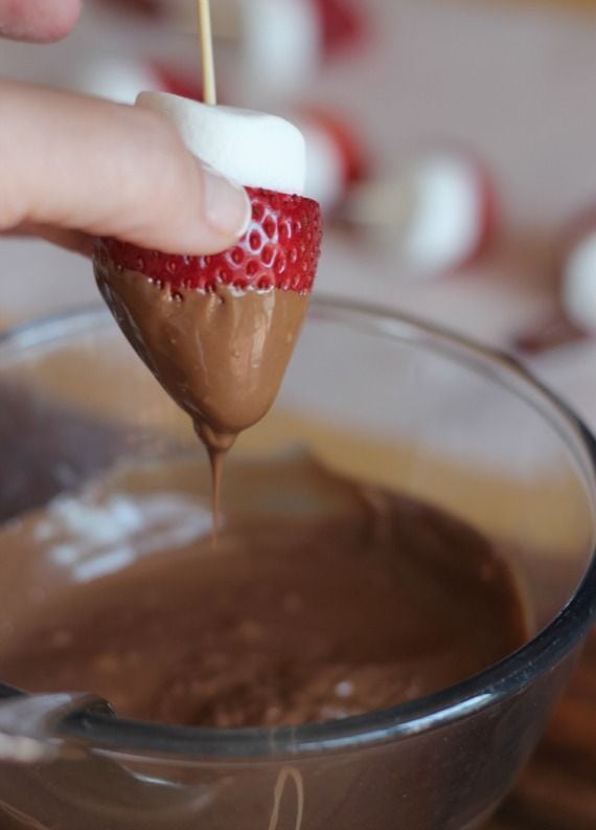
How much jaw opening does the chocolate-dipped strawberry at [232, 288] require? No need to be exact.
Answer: About 4 cm across.
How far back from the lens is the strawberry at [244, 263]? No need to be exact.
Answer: 32 cm or so.
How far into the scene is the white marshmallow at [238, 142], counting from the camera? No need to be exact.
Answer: 31 cm or so.
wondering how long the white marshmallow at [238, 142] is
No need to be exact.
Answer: Best guess, 3 cm.
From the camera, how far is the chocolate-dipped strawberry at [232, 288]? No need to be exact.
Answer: The depth is 32 cm.
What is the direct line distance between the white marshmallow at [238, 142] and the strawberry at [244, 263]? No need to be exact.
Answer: About 2 cm, straight-line.
